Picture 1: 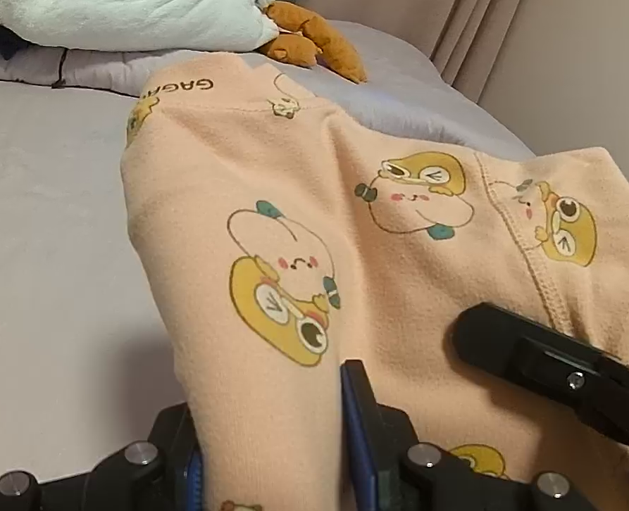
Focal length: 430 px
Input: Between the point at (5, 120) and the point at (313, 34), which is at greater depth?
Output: the point at (313, 34)
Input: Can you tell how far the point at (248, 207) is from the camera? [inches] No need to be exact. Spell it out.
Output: five inches
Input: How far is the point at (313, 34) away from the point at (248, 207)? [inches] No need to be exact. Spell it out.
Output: thirty-one inches
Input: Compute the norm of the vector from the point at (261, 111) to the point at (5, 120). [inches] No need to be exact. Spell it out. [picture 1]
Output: nineteen inches
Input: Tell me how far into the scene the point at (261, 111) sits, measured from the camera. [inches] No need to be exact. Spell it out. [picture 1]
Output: six inches
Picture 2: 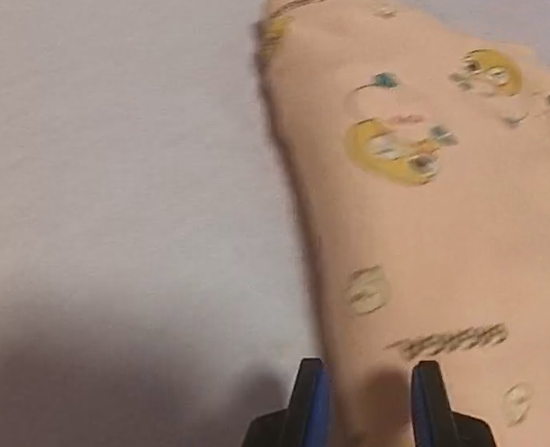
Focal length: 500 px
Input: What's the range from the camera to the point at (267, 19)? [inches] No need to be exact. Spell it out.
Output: nine inches
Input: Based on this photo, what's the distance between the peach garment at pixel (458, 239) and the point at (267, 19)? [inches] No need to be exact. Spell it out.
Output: five inches
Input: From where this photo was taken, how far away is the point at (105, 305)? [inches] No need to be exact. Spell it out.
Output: six inches
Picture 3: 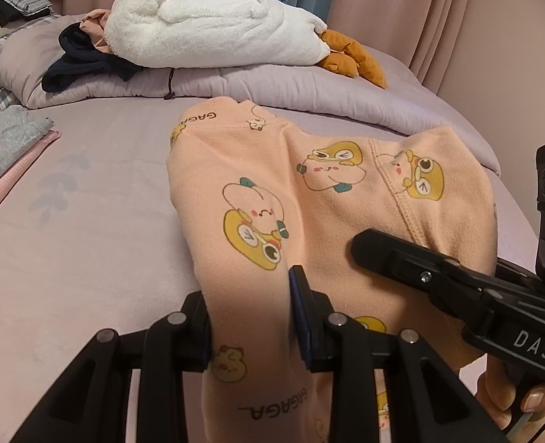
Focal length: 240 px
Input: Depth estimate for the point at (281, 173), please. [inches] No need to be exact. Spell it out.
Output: five inches
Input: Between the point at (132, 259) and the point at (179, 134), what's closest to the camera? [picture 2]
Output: the point at (132, 259)
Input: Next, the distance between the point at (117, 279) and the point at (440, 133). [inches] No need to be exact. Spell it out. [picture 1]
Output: twenty-five inches
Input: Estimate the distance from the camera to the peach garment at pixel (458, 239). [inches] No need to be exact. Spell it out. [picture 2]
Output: six inches
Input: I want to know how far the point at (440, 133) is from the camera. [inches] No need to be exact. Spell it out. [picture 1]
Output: thirty inches
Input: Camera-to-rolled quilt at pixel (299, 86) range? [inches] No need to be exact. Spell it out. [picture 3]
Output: sixteen inches
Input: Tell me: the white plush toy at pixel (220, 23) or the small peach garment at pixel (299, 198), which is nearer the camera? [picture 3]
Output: the small peach garment
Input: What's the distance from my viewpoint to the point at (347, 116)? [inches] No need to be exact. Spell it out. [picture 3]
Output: eighteen inches
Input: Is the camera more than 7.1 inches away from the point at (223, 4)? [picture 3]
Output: yes
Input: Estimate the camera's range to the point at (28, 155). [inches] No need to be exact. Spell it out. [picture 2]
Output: seven inches
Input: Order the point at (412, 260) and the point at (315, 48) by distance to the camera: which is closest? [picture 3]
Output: the point at (412, 260)
